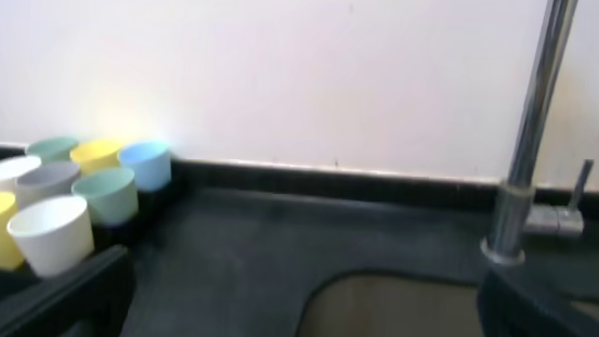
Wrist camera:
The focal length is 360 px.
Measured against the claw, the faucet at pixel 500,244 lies right.
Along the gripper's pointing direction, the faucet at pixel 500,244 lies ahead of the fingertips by 9.7 in.
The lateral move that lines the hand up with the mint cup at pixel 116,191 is 9.6 in left.
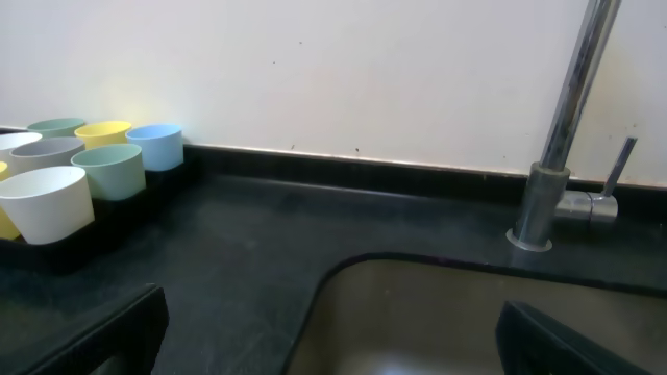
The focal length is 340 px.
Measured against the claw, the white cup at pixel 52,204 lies left.
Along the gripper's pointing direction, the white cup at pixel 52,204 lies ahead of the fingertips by 8.3 in.
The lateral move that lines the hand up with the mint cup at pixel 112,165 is 10.2 in left.
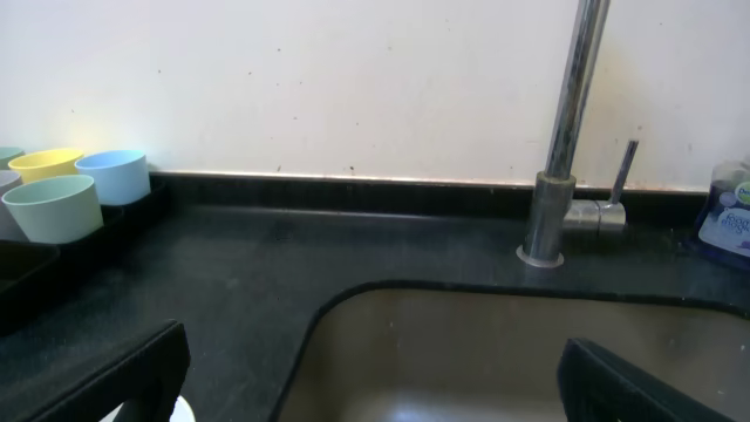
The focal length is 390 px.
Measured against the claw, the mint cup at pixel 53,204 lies left.
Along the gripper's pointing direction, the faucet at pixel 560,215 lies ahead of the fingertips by 10.3 in.
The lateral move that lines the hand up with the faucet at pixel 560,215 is 7.0 in right.
